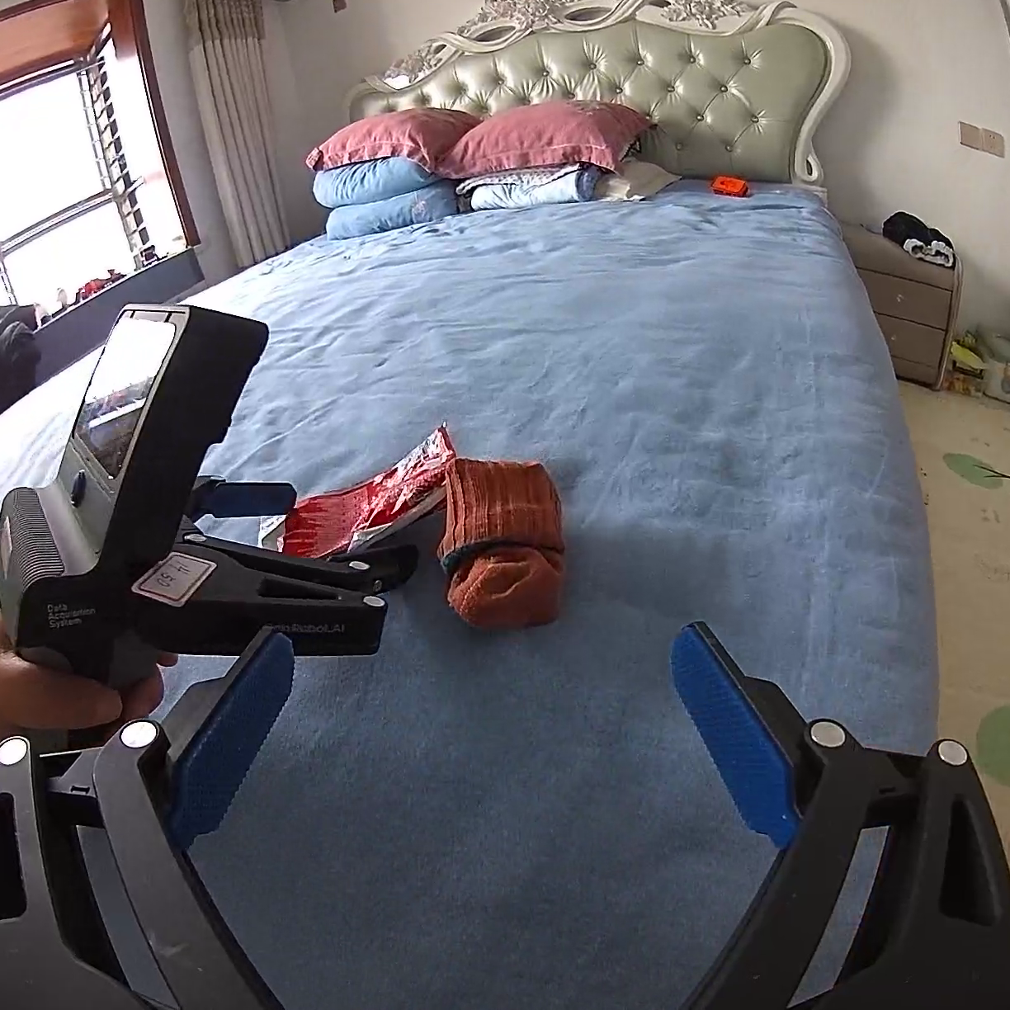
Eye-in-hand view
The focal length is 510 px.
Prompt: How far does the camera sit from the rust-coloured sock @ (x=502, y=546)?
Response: Estimated at 195 millimetres.

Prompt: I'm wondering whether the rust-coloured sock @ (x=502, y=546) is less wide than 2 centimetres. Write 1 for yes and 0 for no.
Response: 0

